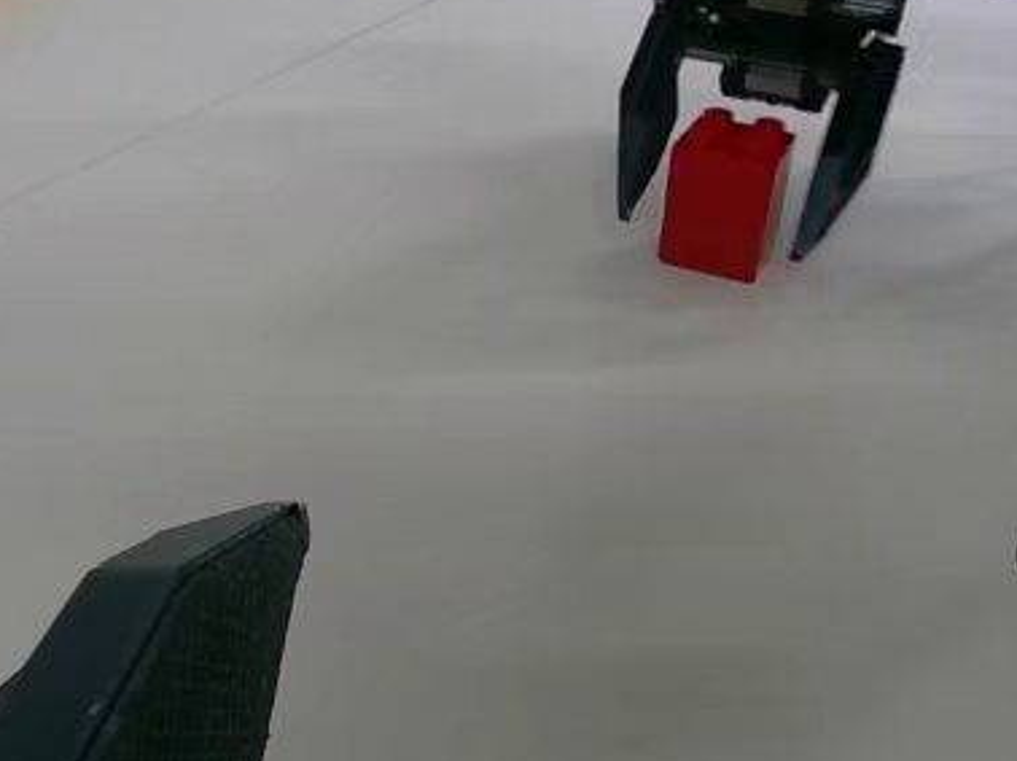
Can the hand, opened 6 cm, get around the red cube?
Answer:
yep
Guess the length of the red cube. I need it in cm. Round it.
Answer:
I make the red cube about 5 cm.
